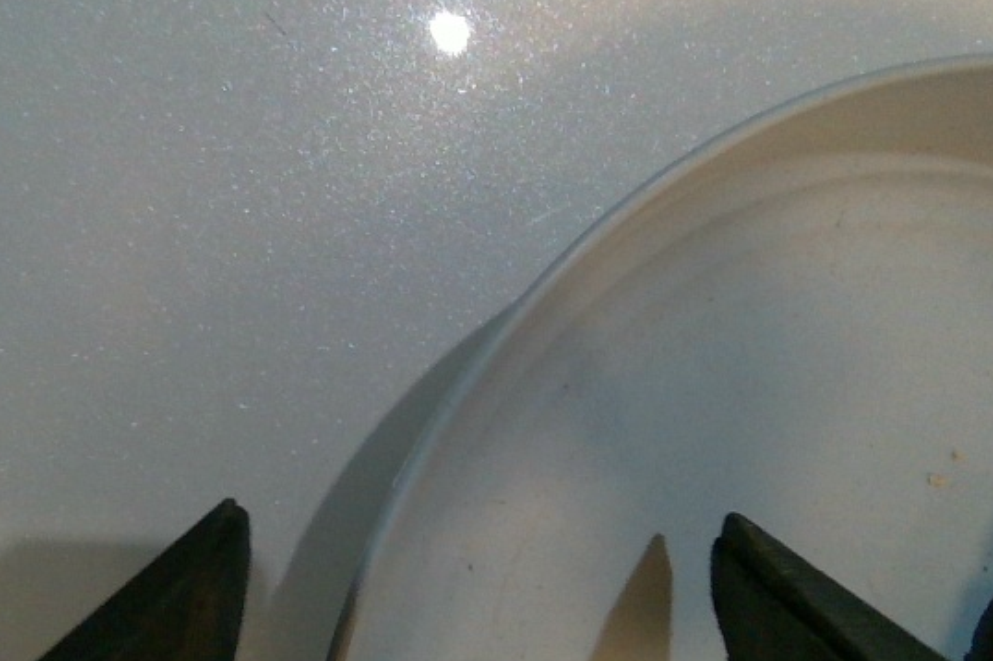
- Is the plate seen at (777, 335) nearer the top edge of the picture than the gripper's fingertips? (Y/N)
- Y.
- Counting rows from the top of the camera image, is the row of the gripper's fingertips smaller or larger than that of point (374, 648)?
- The row number is smaller for the gripper's fingertips.
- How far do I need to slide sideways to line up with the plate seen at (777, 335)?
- Approximately 4.8 cm right.
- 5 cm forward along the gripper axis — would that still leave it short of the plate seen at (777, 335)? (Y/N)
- N
